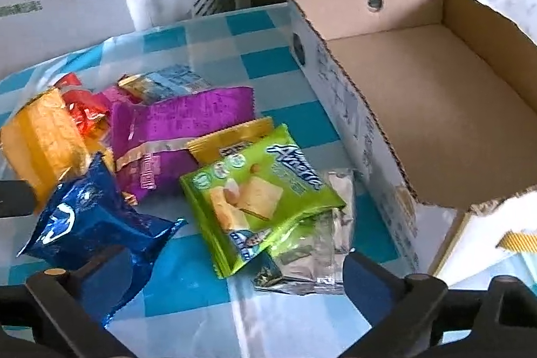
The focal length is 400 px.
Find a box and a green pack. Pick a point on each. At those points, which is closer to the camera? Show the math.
Box: at (475, 146), depth ~ 27.8 cm
Green pack: at (247, 200), depth ~ 23.4 cm
Comparison: 23.4 < 27.8
Closer to the camera: green pack
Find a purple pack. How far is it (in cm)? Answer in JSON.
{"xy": [151, 136], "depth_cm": 28.7}
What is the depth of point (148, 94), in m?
0.354
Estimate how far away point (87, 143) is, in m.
0.317
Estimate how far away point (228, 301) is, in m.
0.236
